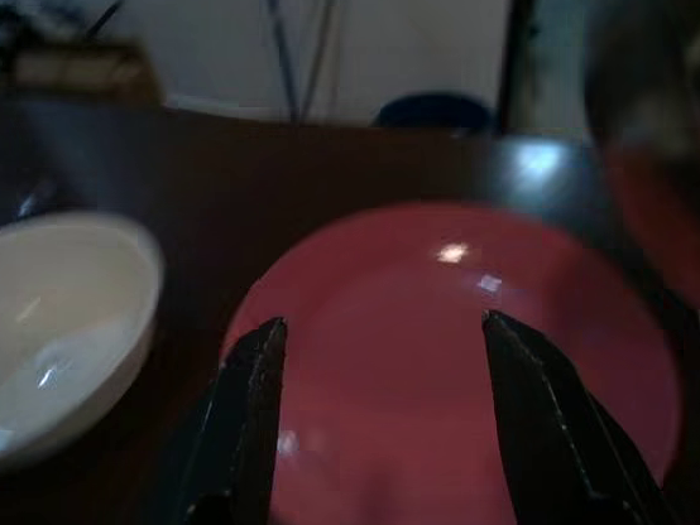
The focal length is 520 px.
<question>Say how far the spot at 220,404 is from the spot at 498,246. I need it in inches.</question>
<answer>roughly 10.6in</answer>
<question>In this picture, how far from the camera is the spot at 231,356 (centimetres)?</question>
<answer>Somewhere near 9.0cm.</answer>
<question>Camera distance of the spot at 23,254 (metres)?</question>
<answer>Its depth is about 0.338m.</answer>
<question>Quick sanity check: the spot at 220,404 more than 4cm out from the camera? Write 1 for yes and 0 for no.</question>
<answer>1</answer>
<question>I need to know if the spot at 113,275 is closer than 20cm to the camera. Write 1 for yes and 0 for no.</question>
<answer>0</answer>
